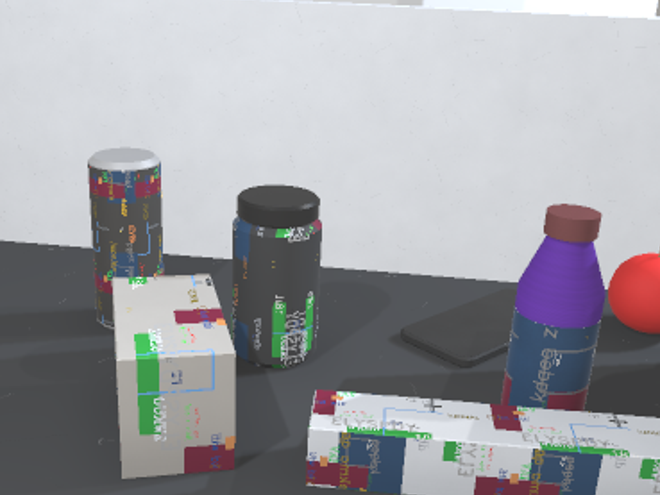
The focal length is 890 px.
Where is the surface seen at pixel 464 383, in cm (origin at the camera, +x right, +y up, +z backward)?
(9.5, -9.6, -63.0)

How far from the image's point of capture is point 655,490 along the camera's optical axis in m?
0.49

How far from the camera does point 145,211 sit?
650 millimetres

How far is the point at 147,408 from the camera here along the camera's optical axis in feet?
1.59

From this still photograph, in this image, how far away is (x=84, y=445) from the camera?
1.730ft

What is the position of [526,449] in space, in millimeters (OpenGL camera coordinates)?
(107, -110, -483)

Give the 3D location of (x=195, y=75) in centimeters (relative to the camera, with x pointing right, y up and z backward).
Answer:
(-15.2, 19.3, -101.1)

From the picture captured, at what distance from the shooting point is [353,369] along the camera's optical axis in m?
0.64

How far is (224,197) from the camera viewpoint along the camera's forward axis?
1055mm

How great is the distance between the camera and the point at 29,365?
0.62 m

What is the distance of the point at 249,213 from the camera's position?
0.60 metres

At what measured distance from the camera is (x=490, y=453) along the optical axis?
485 millimetres
